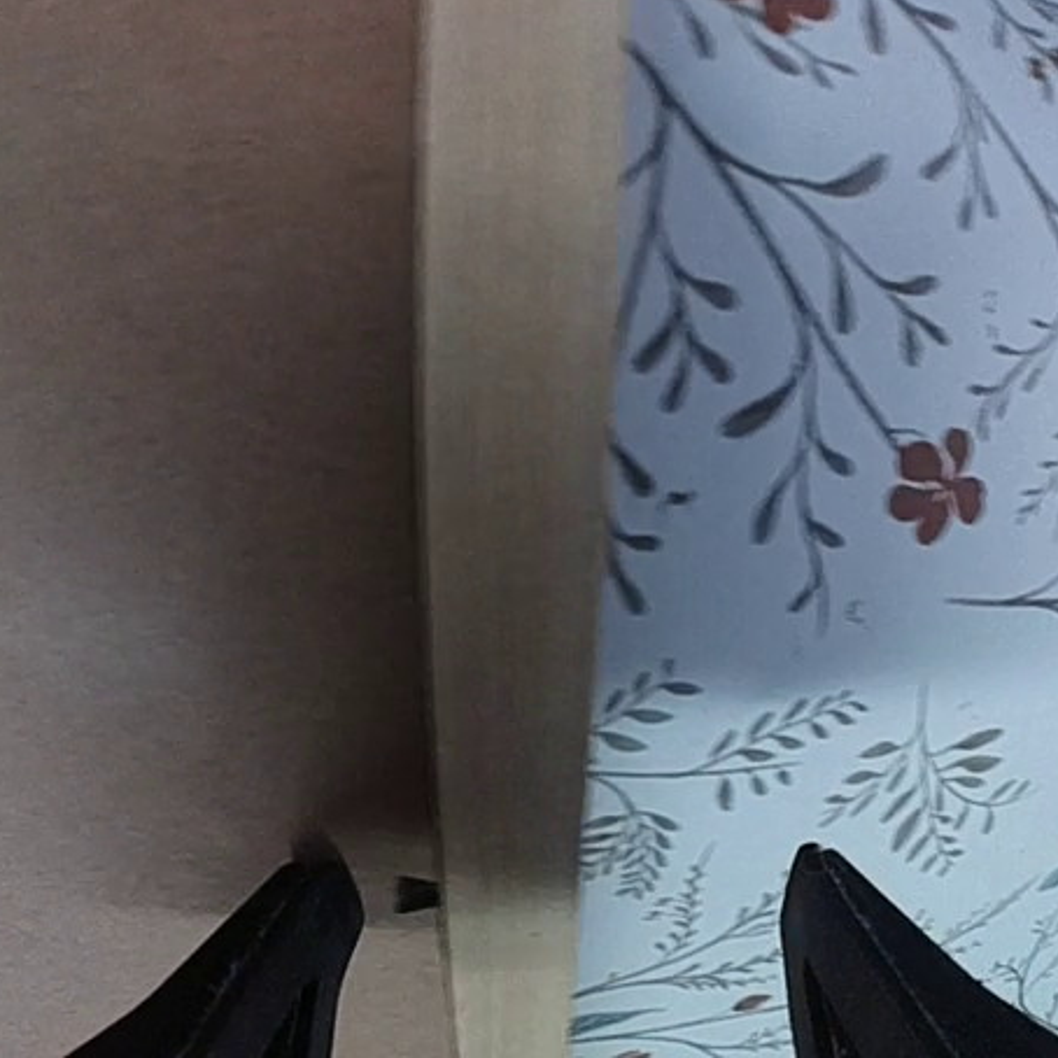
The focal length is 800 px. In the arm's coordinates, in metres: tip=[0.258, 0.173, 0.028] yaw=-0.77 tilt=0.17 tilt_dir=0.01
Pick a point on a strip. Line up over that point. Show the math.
Strip: at (511, 525)
Where the gripper would land: (554, 879)
Error right in the image ≈ -0.003 m
Error up in the image ≈ 0.050 m
Image right, in the arm's axes = (cos(yaw), sin(yaw)) = (cos(-0.77), sin(-0.77)) = (0.718, -0.696)
Image up, in the arm's axes = (-sin(yaw), cos(yaw)) = (0.696, 0.718)
Move = error right × image right + error up × image up = -0.003 × (0.718, -0.696) + 0.050 × (0.696, 0.718) = (0.033, 0.038) m
New position = tip + move = (0.258, 0.173) + (0.033, 0.038) = (0.291, 0.211) m
Distance to move = √(0.033² + 0.038²) = 0.050 m
Already lined up (within 0.02 m)? 0.050 ≥ 0.02, so no
